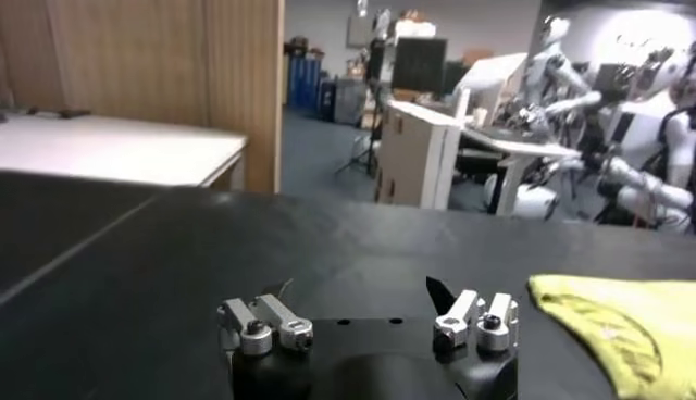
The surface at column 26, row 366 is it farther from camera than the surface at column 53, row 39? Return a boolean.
False
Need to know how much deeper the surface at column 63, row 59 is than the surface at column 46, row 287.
29.0 inches
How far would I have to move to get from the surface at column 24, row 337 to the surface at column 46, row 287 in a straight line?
3.0 inches
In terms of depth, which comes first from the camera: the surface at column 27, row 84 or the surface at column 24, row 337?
The surface at column 24, row 337
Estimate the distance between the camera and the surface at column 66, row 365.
10.9 inches
